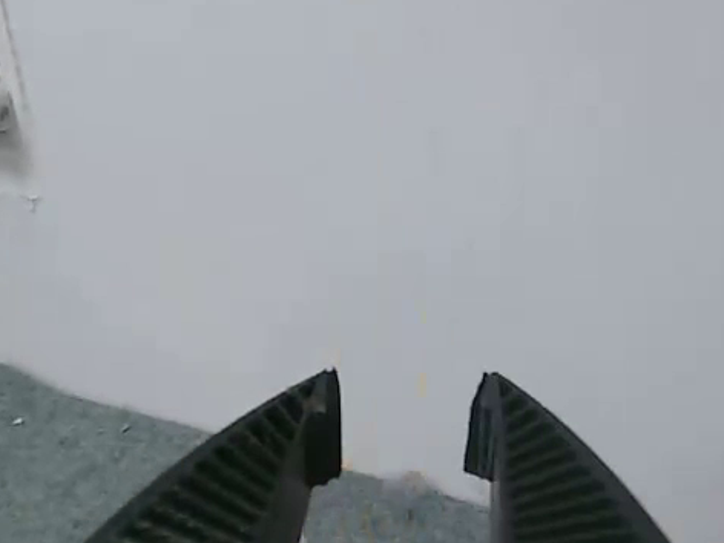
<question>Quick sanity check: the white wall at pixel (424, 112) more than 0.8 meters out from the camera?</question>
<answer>nope</answer>
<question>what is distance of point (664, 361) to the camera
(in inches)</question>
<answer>about 14.9 inches</answer>
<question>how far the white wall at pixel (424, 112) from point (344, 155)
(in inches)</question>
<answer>about 2.3 inches</answer>
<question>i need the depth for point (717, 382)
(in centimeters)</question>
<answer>about 37.1 centimeters</answer>
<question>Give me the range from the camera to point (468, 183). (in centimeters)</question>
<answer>about 38.8 centimeters</answer>
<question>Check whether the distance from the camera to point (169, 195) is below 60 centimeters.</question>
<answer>yep</answer>
